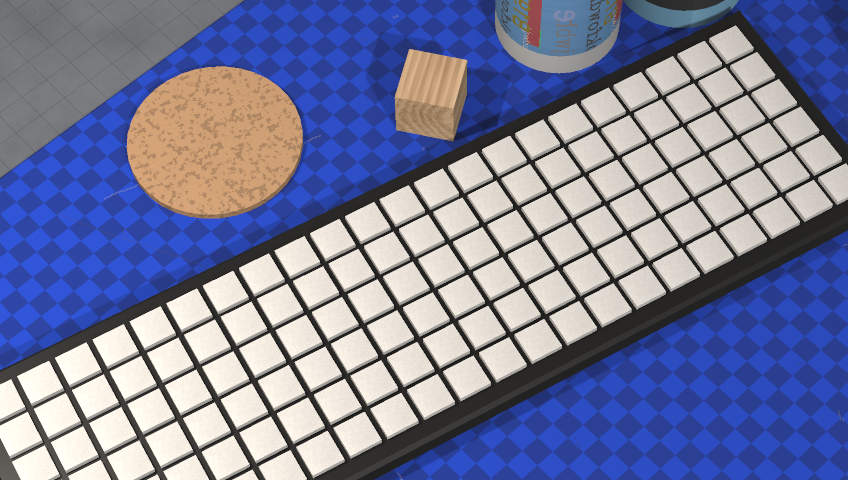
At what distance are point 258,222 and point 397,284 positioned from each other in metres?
0.08

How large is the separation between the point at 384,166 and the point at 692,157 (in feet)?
0.50

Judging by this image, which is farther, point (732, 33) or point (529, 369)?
point (732, 33)

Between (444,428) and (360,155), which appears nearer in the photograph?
(444,428)

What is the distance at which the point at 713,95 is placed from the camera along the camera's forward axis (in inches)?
38.07

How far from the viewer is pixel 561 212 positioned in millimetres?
935

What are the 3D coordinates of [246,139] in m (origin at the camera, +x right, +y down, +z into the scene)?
(-0.089, -0.050, 0.973)

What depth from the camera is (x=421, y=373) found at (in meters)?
0.89

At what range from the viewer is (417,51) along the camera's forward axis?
3.174ft

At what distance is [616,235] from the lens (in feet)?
3.05

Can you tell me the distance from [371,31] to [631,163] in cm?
15.9

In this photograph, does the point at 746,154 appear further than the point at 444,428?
Yes

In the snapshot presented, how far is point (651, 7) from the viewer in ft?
3.28

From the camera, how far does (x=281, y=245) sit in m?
0.93

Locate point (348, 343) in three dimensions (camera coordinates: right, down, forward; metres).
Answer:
(-0.035, 0.048, 0.901)

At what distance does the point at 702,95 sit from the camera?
3.173ft

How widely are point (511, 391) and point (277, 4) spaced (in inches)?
10.19

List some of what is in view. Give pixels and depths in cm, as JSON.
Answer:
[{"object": "coaster", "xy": [215, 142], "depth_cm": 97.3}, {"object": "keyboard", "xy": [449, 284], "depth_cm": 91.6}]
